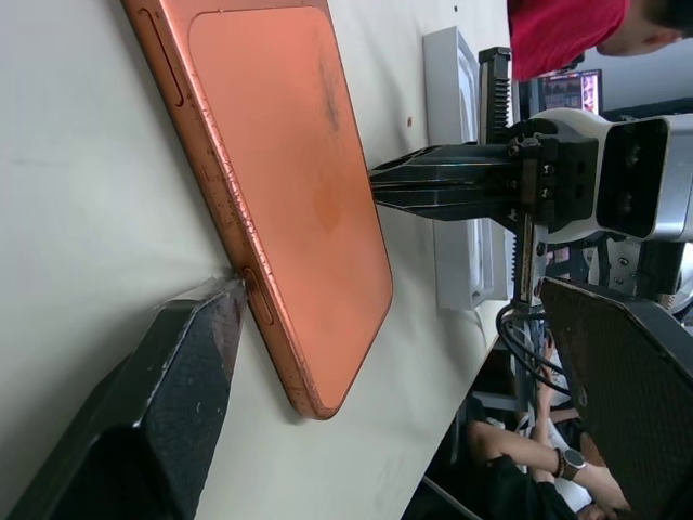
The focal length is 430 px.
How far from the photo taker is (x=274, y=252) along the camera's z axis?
102mm

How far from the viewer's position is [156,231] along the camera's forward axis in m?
0.086

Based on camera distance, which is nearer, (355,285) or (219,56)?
(219,56)

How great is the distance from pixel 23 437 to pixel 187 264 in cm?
4.1

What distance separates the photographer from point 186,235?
0.092 meters

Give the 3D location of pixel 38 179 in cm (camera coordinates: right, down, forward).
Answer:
(-5.0, -1.3, 6.8)

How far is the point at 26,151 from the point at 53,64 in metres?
0.016

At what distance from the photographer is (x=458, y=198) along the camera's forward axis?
0.177 m

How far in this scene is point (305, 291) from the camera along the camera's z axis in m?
0.112

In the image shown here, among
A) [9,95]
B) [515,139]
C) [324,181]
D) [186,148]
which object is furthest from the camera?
[515,139]

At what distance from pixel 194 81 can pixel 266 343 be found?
2.47 inches

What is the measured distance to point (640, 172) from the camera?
15.4cm

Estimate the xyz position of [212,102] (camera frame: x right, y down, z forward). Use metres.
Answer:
(-0.027, -0.033, 0.086)

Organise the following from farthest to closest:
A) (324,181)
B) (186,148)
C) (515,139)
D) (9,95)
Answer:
(515,139) → (324,181) → (186,148) → (9,95)

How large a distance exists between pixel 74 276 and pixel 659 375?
0.310 feet

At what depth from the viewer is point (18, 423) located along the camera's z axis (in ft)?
0.215

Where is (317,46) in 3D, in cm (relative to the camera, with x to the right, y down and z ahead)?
(-0.8, -6.2, 12.2)

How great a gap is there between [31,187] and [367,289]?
0.106m

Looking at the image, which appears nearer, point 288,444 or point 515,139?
point 288,444

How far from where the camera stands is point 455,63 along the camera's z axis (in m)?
0.255

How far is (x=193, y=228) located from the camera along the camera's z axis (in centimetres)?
9.3

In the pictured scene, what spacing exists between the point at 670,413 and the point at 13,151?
0.106m

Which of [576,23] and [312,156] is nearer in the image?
[312,156]
